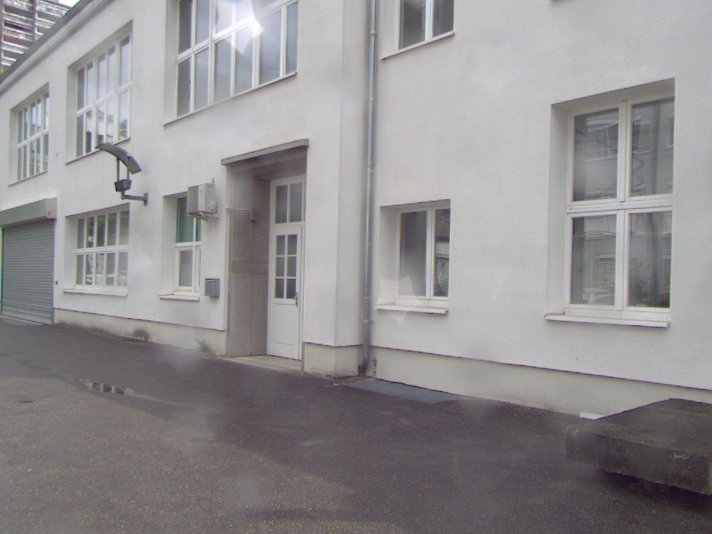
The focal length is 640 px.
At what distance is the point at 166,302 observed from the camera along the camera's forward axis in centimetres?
1343

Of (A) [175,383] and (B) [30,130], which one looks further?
(B) [30,130]

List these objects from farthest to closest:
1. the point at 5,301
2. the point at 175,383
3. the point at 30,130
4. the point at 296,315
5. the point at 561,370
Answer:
the point at 5,301 → the point at 30,130 → the point at 296,315 → the point at 175,383 → the point at 561,370

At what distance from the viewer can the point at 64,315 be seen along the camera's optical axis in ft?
60.0

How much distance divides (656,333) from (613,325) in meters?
0.44

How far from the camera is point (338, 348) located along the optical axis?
9621 millimetres

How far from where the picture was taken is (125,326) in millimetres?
15059

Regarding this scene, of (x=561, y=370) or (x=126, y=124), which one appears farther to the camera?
(x=126, y=124)

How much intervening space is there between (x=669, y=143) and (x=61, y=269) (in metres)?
16.9

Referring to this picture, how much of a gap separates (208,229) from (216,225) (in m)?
0.32

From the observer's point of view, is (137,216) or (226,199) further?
(137,216)

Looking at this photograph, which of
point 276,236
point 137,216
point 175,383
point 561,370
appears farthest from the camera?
point 137,216

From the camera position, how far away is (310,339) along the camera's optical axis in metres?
9.88

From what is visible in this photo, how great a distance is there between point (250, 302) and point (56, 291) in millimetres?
9745

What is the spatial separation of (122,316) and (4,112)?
13043mm

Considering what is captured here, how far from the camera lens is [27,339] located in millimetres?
13239

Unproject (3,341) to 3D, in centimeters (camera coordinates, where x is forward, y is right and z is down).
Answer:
(1273, -723, 147)

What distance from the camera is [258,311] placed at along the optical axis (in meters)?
12.2

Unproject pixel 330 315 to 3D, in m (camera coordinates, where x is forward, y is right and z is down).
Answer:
(9.50, -0.38, 0.69)

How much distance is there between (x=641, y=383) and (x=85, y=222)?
16.8 metres

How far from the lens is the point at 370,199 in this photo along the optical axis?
976 cm

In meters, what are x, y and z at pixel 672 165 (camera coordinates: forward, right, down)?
(6.62, 3.14, -0.97)

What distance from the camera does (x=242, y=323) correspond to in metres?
12.0
